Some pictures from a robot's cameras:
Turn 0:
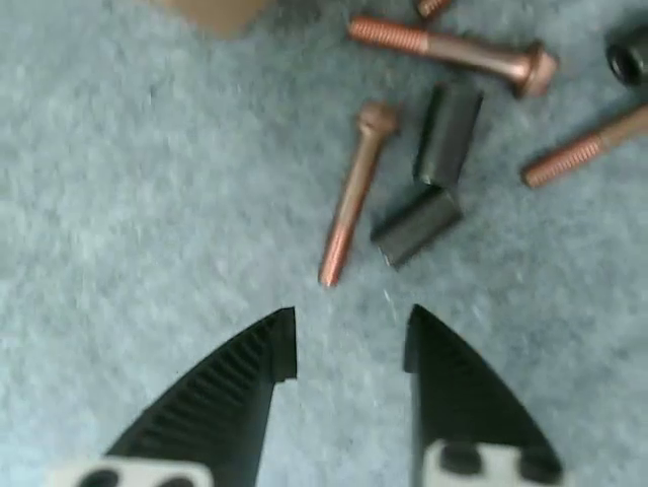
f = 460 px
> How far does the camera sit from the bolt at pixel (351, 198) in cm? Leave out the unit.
18.0
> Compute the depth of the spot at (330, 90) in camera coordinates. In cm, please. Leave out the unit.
17.9
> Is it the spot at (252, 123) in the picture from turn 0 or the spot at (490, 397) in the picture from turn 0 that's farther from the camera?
spot at (252, 123) in the picture from turn 0
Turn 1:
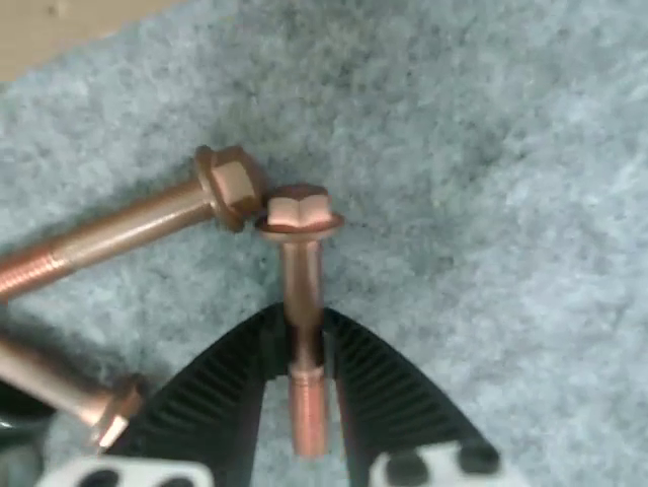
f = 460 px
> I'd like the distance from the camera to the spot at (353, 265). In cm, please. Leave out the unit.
11.9
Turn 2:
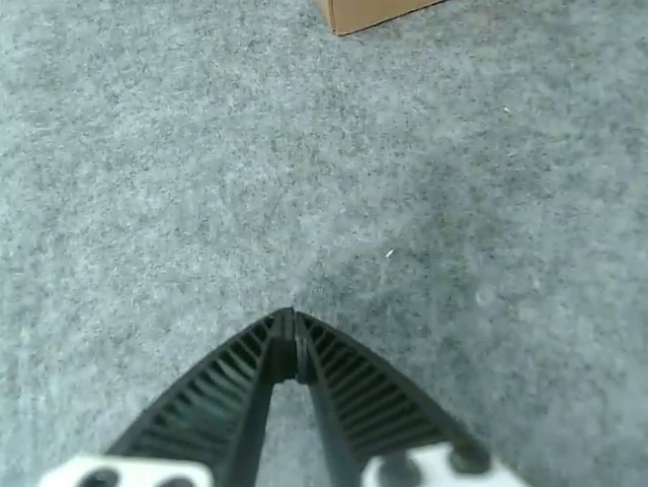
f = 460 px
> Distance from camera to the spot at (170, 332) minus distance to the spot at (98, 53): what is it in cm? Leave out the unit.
-5.8
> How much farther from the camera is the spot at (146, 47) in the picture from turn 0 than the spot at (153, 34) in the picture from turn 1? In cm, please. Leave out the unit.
7.7
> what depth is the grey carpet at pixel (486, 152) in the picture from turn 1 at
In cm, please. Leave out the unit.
11.5
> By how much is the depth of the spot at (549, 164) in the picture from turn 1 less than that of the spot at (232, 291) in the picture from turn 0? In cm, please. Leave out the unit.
8.5
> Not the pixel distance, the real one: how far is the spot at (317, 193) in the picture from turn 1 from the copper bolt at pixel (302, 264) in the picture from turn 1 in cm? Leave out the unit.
1.6
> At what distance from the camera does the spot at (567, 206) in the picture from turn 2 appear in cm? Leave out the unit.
17.5
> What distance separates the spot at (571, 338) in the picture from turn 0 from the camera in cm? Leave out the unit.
19.8
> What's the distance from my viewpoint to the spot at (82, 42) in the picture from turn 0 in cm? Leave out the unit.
18.1
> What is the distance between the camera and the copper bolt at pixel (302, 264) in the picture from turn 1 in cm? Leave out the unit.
10.2
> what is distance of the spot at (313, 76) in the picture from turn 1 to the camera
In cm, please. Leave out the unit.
10.7
